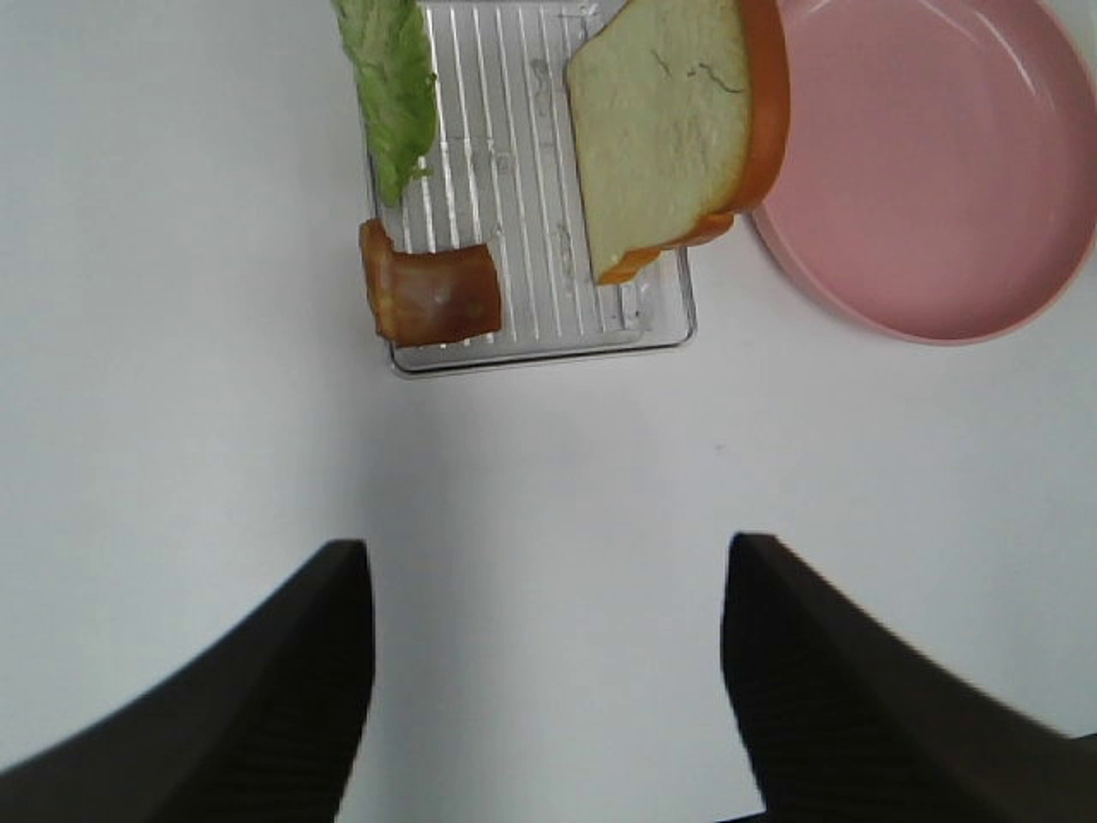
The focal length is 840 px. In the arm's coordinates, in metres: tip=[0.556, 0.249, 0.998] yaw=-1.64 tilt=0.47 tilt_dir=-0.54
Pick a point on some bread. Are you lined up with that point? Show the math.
Bread: pixel (679, 86)
Where the gripper would land: (400, 471)
Gap right in the image ≈ 0.094 m
Gap up in the image ≈ 0.152 m
Image right, in the arm's axes = (cos(yaw), sin(yaw)) = (cos(-1.64), sin(-1.64)) = (-0.069, -0.998)
Image up, in the arm's axes = (-sin(yaw), cos(yaw)) = (0.998, -0.069)
Move = gap right · image right + gap up · image up = 0.094 · (-0.069, -0.998) + 0.152 · (0.998, -0.069) = (0.145, -0.104) m
New position = tip + move = (0.556, 0.249) + (0.145, -0.104) = (0.701, 0.145) m
Length of the move = √(0.145² + (-0.104)²) = 0.178 m
Lined up (within 0.02 m)? 0.178 ≥ 0.02, so no
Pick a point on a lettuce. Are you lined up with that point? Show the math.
Lettuce: pixel (386, 43)
Where the gripper would land: (400, 471)
Gap right in the image ≈ -0.013 m
Gap up in the image ≈ 0.183 m
Image right, in the arm's axes = (cos(yaw), sin(yaw)) = (cos(-1.64), sin(-1.64)) = (-0.069, -0.998)
Image up, in the arm's axes = (-sin(yaw), cos(yaw)) = (0.998, -0.069)
Move = gap right · image right + gap up · image up = -0.013 · (-0.069, -0.998) + 0.183 · (0.998, -0.069) = (0.184, 0.000) m
New position = tip + move = (0.556, 0.249) + (0.184, 0.000) = (0.740, 0.249) m
Length of the move = √(0.184² + 0.000²) = 0.184 m
Lined up (within 0.02 m)? 0.184 ≥ 0.02, so no
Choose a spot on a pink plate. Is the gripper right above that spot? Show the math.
Pink plate: pixel (931, 206)
Where the gripper would land: (400, 471)
Gap right in the image ≈ 0.275 m
Gap up in the image ≈ 0.141 m
Image right, in the arm's axes = (cos(yaw), sin(yaw)) = (cos(-1.64), sin(-1.64)) = (-0.069, -0.998)
Image up, in the arm's axes = (-sin(yaw), cos(yaw)) = (0.998, -0.069)
Move = gap right · image right + gap up · image up = 0.275 · (-0.069, -0.998) + 0.141 · (0.998, -0.069) = (0.122, -0.284) m
New position = tip + move = (0.556, 0.249) + (0.122, -0.284) = (0.678, -0.035) m
Length of the move = √(0.122² + (-0.284)²) = 0.309 m
Lined up (within 0.02 m)? 0.309 ≥ 0.02, so no
